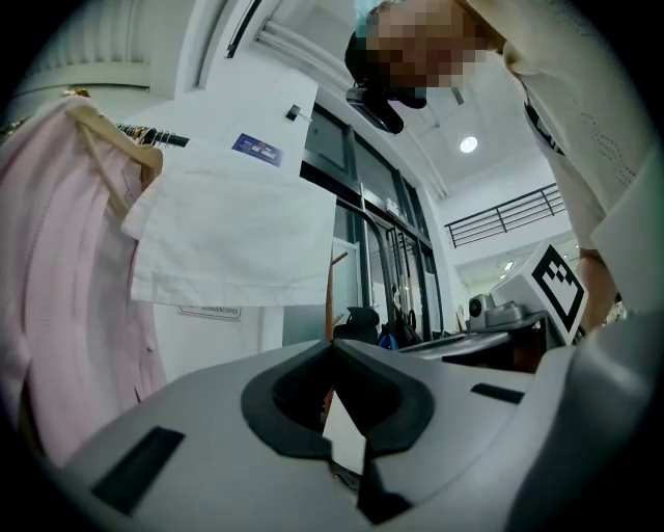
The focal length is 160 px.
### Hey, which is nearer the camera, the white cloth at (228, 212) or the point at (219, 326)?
The white cloth at (228, 212) is closer to the camera.

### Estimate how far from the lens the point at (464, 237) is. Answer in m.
The depth is 3.870 m.

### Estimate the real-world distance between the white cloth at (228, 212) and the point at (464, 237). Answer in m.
~5.601 m

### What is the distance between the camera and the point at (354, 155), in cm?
Roughly 215.2 cm.

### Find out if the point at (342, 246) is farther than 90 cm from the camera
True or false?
True

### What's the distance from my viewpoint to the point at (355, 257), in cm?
About 166.3 cm from the camera.

